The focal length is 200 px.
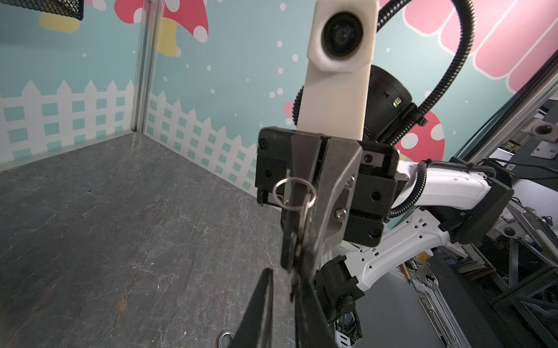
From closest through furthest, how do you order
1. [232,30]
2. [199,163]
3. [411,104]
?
[411,104]
[232,30]
[199,163]

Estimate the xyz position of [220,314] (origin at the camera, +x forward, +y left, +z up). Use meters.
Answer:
(0.381, 0.121, -0.269)

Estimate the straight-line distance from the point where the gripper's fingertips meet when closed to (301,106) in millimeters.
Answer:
100

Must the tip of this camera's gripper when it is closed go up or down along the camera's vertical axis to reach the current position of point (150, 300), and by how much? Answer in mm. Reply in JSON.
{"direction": "down", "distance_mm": 172}

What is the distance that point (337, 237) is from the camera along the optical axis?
12.1 centimetres

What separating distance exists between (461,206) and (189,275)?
51.9 centimetres

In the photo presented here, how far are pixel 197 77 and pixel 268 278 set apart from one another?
699 millimetres

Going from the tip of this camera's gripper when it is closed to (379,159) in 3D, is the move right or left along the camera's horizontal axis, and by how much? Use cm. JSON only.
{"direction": "right", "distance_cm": 6.8}

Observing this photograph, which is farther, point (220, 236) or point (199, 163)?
point (199, 163)

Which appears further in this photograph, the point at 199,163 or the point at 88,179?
the point at 199,163

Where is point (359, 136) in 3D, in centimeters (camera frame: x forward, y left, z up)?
(13.2, -5.2, 2.0)

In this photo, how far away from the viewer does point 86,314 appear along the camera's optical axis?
302 millimetres

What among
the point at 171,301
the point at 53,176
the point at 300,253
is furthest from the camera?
the point at 53,176

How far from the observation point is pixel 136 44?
1.962 ft

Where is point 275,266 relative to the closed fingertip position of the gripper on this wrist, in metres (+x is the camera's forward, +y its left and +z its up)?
(0.430, 0.017, -0.196)

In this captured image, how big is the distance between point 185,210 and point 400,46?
70.0 cm

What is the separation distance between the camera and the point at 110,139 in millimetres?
629

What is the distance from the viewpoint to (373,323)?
20.36 inches

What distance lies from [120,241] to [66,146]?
0.347m

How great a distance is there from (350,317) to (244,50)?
0.746 metres

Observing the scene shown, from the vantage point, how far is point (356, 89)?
4.72 inches

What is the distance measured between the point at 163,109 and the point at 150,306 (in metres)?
0.593

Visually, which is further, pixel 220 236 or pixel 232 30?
pixel 232 30

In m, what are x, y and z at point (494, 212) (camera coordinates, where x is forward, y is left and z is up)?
(0.308, -0.336, -0.066)

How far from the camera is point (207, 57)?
1.999 ft

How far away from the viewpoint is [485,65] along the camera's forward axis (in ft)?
1.612

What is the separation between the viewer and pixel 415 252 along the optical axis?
14.84 inches
